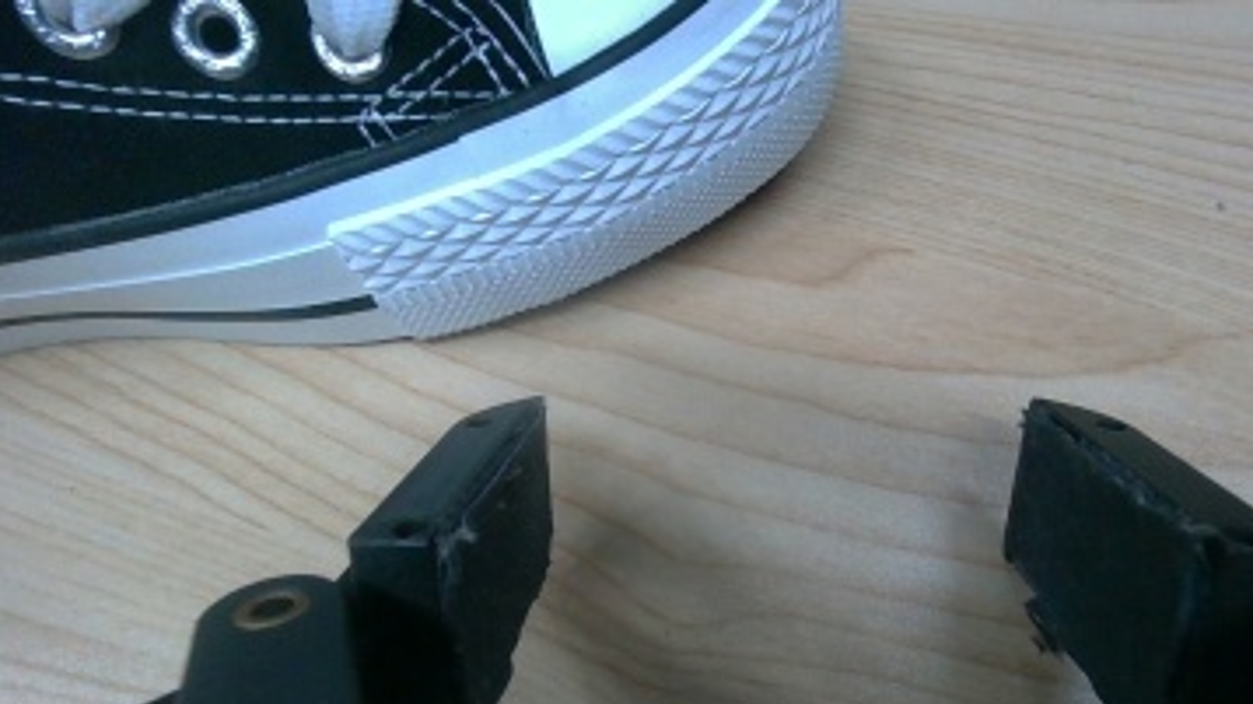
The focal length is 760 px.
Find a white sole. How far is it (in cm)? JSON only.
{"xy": [565, 190], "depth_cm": 10.9}
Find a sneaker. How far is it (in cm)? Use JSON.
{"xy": [271, 169], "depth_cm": 10.7}
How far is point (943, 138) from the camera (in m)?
0.151
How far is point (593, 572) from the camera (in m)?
0.110
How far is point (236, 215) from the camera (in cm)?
10.6
